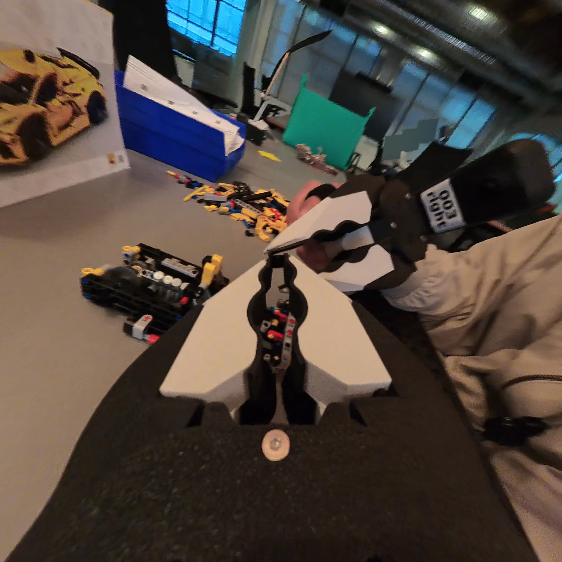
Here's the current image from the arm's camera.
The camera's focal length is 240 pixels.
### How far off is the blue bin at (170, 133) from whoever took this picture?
That's 454 millimeters.

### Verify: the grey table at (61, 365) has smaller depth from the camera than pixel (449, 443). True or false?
false

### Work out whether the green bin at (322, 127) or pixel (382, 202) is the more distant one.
Farther: the green bin at (322, 127)

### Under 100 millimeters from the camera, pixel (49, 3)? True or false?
false

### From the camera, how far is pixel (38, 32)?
Around 236 millimeters.

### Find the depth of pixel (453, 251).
Somewhere near 2447 millimeters.

